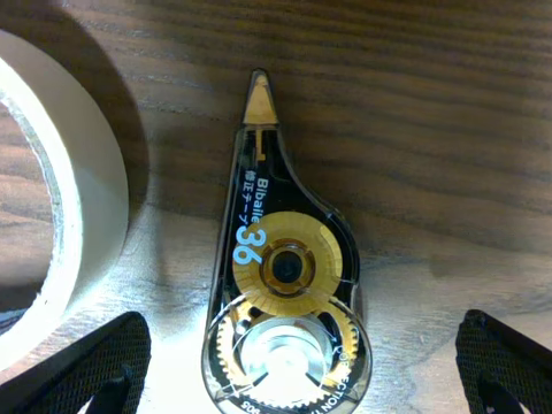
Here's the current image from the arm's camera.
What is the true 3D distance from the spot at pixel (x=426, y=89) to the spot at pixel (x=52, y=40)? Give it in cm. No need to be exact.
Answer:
10 centimetres
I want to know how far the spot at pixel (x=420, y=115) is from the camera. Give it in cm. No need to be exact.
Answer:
10 centimetres
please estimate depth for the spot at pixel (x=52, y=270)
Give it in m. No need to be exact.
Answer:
0.09 metres
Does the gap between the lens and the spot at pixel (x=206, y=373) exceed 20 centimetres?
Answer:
no
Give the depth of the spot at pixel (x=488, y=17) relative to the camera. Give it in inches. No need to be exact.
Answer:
4 inches
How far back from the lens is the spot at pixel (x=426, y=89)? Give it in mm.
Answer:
99 millimetres
